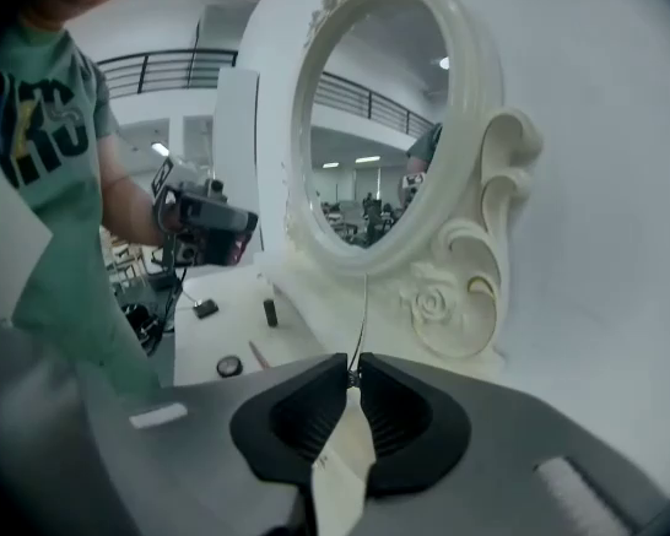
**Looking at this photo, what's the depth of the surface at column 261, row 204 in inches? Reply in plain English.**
Roughly 42.4 in from the viewpoint.

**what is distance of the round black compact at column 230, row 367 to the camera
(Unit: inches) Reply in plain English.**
The camera is 12.3 in from the round black compact at column 230, row 367.

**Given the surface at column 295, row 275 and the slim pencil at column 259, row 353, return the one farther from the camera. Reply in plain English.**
The surface at column 295, row 275 is deeper.

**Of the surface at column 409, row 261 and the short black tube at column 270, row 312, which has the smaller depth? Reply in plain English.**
It looks like the surface at column 409, row 261 is nearer.

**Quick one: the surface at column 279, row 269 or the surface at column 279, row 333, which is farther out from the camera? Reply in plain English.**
My answer is the surface at column 279, row 269.

